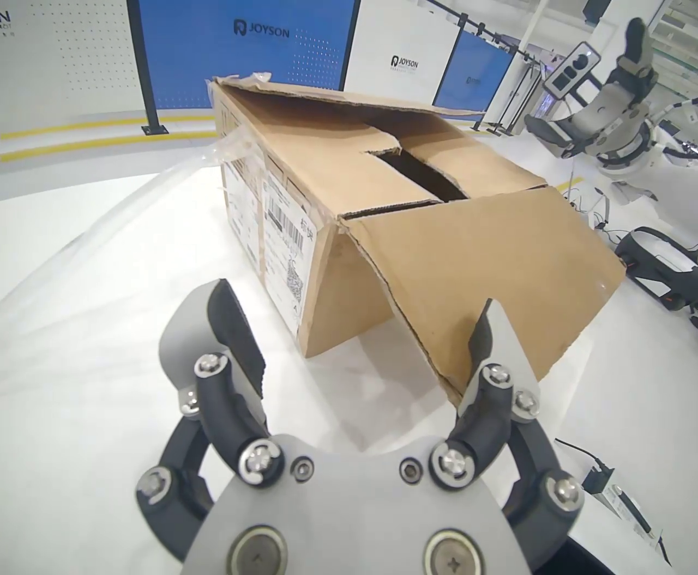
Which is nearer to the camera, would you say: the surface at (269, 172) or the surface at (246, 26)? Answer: The surface at (269, 172)
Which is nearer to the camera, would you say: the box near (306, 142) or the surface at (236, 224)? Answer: The box near (306, 142)
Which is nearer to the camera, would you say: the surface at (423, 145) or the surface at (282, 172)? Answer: The surface at (282, 172)
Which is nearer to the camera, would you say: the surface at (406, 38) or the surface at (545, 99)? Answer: The surface at (406, 38)
